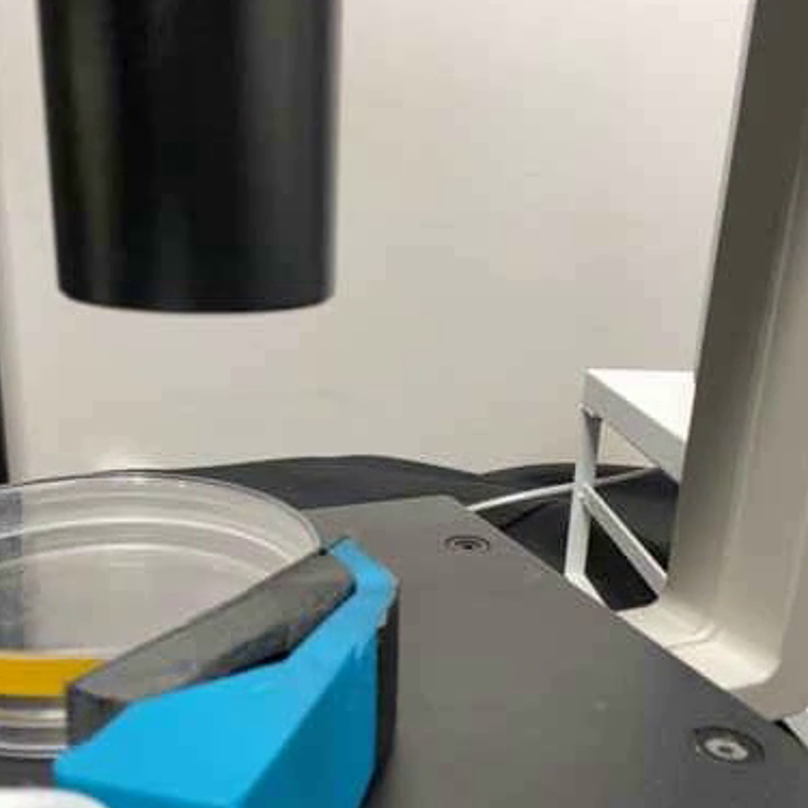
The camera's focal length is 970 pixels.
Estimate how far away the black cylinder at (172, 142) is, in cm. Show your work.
True size ≈ 4.0 cm
Edges: (48, 142), (332, 142)
Size in pixels = 332 - 48 = 284 px
Depth = focal length × true size / size in pixels = 970 × 4.0 / 284 = 13.7 cm
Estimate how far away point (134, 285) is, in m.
0.14
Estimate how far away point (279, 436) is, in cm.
93.9
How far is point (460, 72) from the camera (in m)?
0.84
